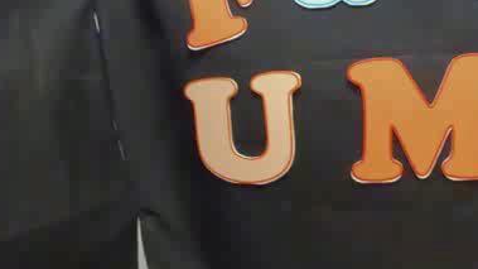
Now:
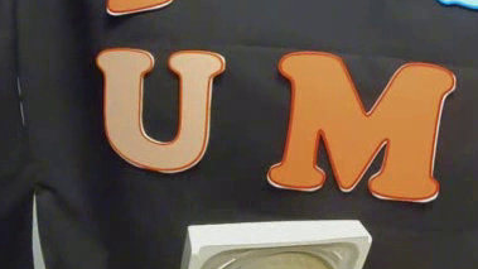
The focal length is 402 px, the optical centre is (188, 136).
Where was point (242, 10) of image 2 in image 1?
[307, 31]
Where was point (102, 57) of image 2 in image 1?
[189, 88]
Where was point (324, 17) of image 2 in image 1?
[379, 25]
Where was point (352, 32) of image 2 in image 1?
[405, 35]
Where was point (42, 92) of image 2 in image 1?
[138, 124]
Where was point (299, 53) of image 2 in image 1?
[363, 61]
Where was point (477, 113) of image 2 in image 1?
out of view
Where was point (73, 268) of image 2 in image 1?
out of view
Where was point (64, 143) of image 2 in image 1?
[165, 168]
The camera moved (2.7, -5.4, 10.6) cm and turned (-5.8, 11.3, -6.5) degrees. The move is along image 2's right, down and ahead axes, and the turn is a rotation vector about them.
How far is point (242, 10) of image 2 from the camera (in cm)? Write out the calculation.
Same point in image 1: (307, 31)
Lens distortion: too large to triangulate
Estimated depth ≈ 81.6 cm
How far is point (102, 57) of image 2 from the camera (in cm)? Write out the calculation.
Same point in image 1: (189, 88)
Lens distortion: too large to triangulate
Estimated depth ≈ 95.6 cm
